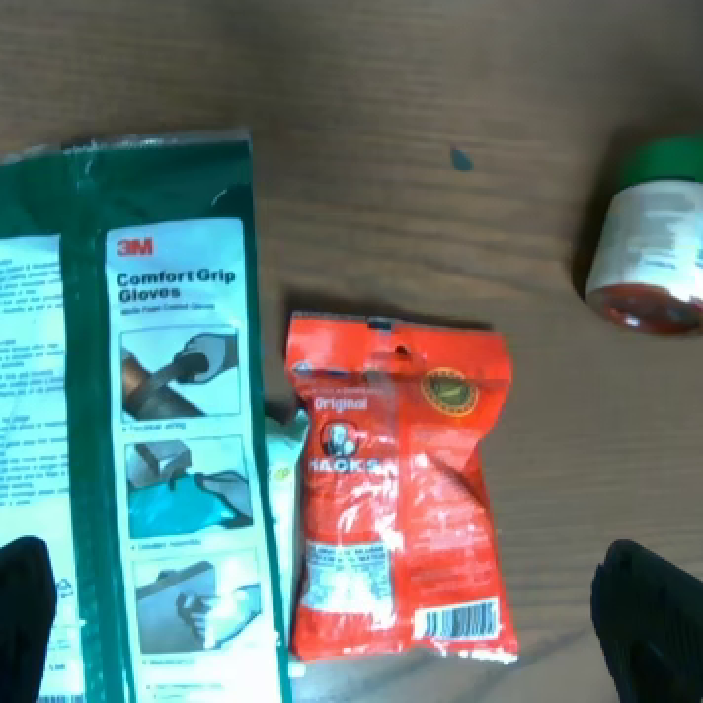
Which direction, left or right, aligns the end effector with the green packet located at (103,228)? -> Left, judging by the image.
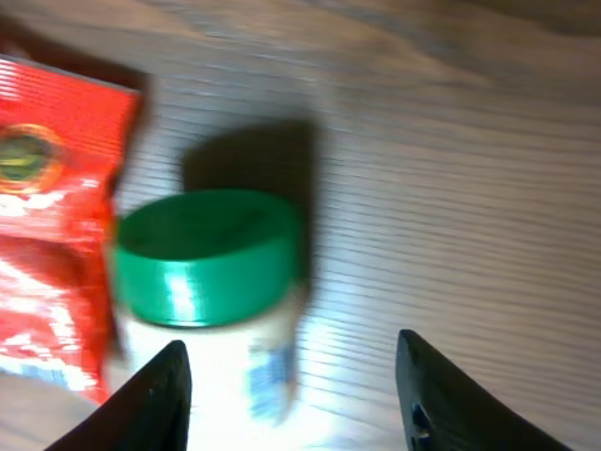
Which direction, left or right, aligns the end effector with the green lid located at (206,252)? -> Left, judging by the image.
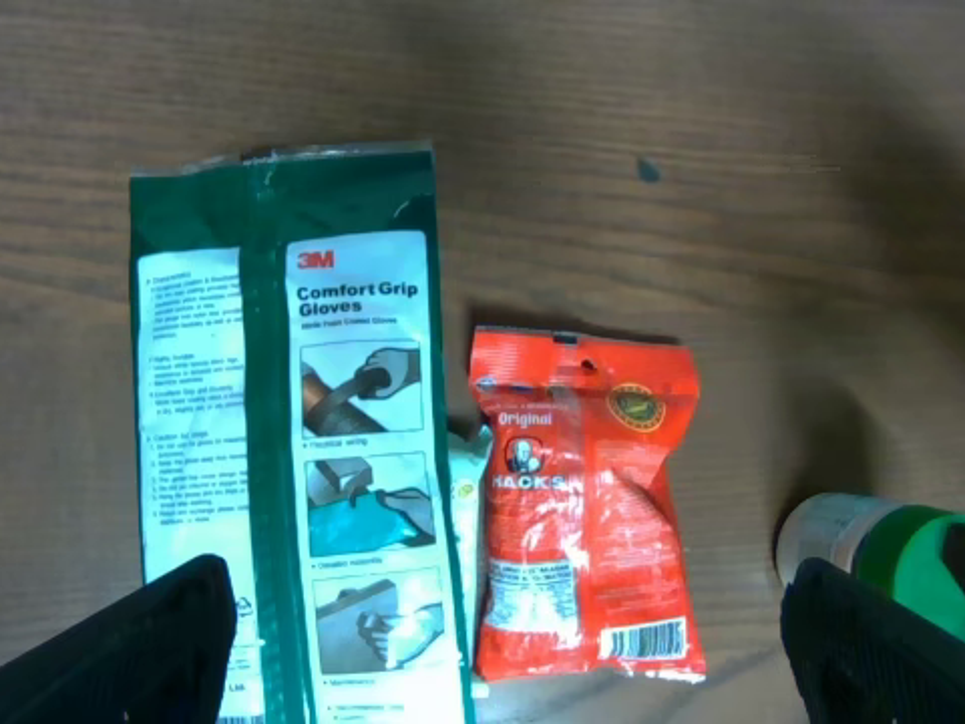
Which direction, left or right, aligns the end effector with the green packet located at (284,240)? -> Left, judging by the image.
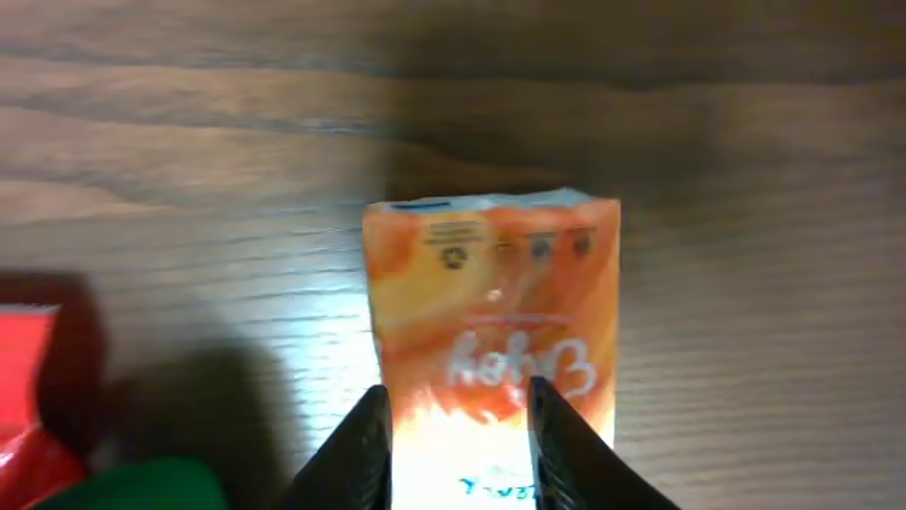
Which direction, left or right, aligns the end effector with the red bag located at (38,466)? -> Left, judging by the image.
